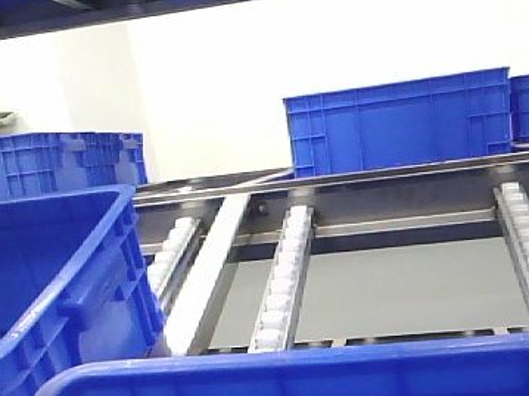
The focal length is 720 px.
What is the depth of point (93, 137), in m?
1.795
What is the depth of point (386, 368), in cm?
41.7
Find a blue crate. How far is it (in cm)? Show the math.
Position in the image: (439, 118)
Edge pixels: (293, 139), (509, 109)
Span in pixels = sqrt((509 - 293)^2 + (139 - 109)^2) = 218 px
Physical span ≈ 42.1 cm
Depth = focal length * physical span / span in pixels = 720 * 42.1 / 218 = 139.0 cm
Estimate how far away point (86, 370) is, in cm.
45.1
